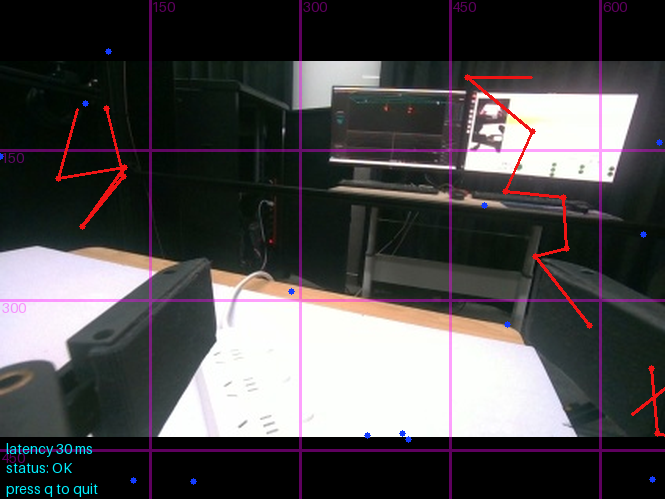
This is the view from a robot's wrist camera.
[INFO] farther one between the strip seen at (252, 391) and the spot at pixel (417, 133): the spot at pixel (417, 133)
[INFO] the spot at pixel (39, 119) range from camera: 104.5 centimetres
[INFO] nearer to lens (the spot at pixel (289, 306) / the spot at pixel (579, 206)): the spot at pixel (289, 306)
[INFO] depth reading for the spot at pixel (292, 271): 223.5 centimetres
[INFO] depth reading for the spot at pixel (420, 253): 200.1 centimetres
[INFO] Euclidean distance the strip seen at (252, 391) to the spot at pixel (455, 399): 17.0 centimetres
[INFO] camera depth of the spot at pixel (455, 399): 28.5 centimetres
